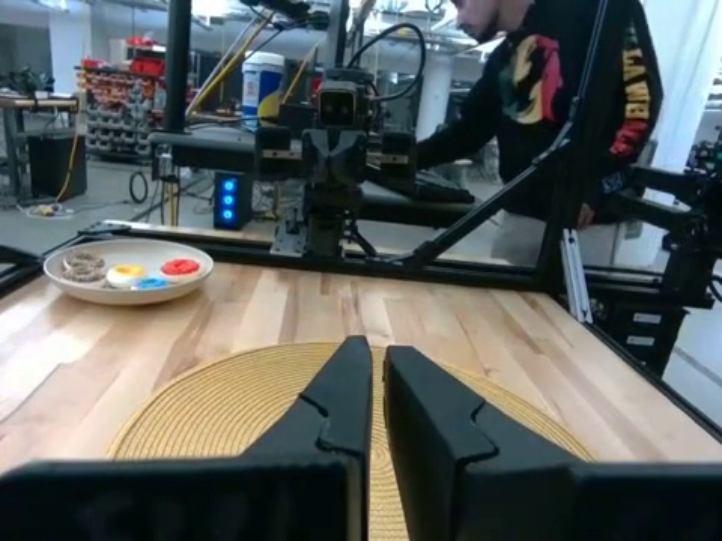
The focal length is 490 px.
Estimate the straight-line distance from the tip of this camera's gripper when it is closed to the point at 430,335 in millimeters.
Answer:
368

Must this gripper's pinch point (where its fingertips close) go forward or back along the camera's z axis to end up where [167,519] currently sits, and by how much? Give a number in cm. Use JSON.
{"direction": "back", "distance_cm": 7.5}

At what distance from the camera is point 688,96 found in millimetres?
2803

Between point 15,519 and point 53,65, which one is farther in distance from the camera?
point 53,65

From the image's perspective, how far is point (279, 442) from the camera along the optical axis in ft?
0.199

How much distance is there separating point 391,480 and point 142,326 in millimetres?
245

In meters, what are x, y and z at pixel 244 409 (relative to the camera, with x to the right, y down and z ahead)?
(-0.079, 0.094, 0.325)

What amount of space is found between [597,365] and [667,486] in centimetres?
46.7

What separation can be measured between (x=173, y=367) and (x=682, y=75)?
331.0 centimetres

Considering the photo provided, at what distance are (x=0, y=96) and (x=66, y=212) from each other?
923mm

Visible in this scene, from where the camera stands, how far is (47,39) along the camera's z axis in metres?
3.500

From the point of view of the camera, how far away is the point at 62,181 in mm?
3220

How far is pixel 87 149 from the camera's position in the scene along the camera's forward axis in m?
3.619

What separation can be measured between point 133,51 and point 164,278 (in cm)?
375.9

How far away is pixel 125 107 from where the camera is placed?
3.543 metres

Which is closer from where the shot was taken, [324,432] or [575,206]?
[324,432]

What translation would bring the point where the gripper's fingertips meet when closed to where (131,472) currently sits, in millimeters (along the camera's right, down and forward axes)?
(-21, -6, -76)

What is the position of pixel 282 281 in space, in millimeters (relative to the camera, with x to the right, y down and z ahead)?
(-86, 12, 526)

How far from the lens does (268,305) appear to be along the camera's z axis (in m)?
0.465

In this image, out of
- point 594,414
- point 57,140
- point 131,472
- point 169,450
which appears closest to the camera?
point 131,472

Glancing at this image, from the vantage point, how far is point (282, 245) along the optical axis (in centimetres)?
64.7

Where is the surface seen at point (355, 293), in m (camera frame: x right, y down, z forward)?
(-0.007, 0.025, 0.524)

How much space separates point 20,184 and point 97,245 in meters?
3.317

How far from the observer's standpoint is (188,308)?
17.27 inches

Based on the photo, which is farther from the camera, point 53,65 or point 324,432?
point 53,65

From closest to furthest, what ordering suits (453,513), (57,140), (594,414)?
(453,513)
(594,414)
(57,140)

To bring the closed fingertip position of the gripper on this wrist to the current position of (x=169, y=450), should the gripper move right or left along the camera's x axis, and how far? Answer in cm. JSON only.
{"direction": "left", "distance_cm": 12.0}
